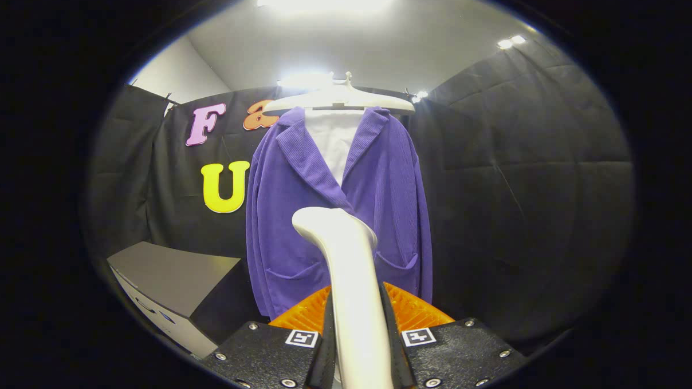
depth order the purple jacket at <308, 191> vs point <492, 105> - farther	point <492, 105>
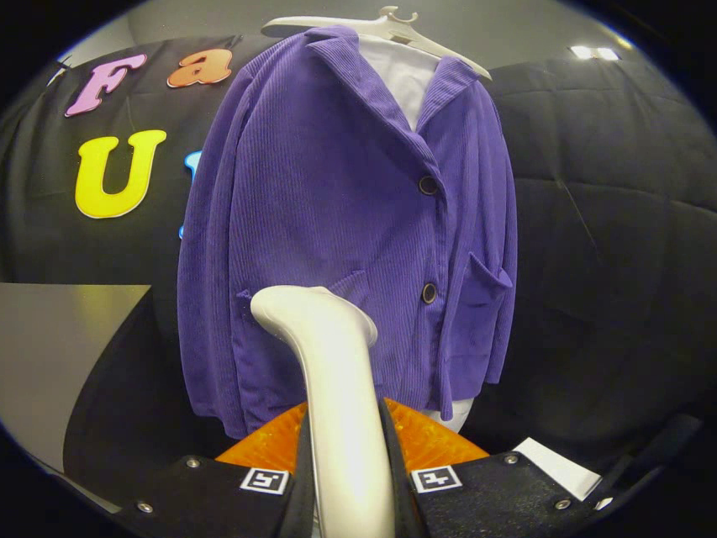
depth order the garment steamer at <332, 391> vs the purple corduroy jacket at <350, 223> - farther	the purple corduroy jacket
